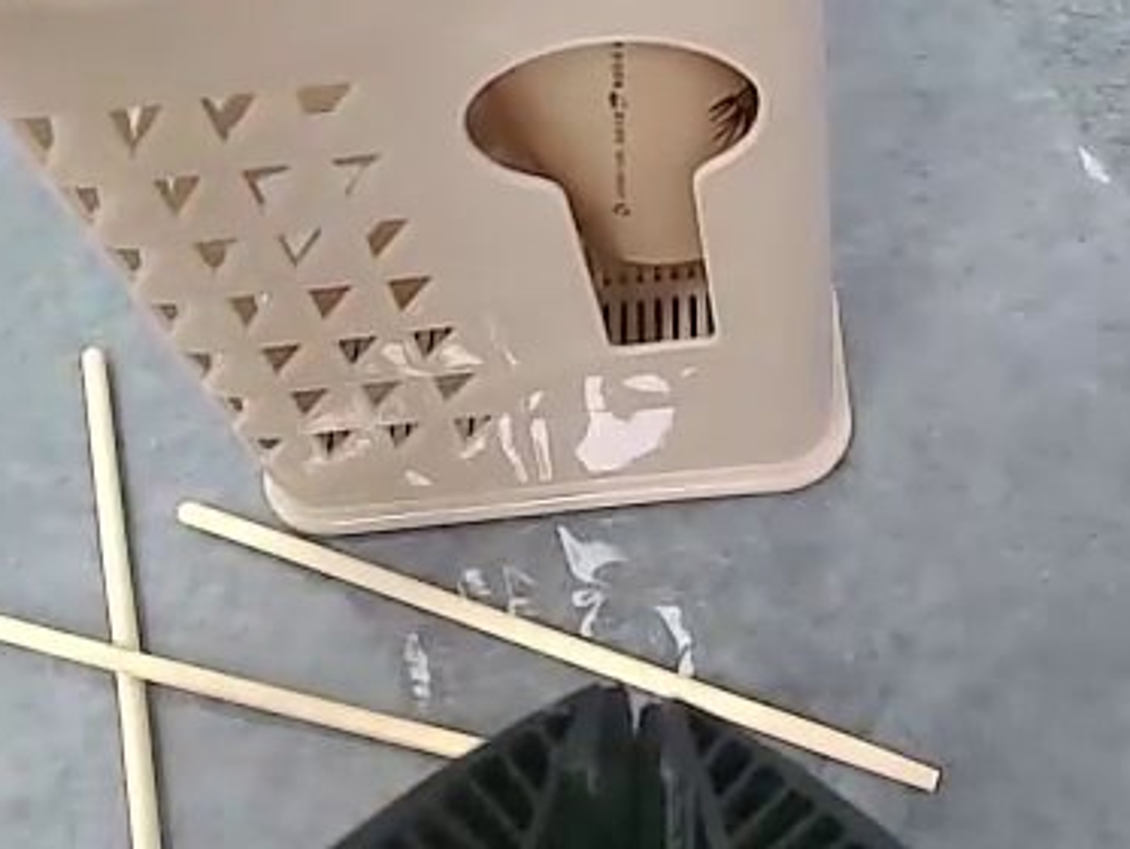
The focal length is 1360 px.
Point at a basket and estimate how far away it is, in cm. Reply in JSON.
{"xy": [471, 392], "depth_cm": 28.8}
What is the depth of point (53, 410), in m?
0.371
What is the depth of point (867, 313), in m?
0.358
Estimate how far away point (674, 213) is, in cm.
25.2
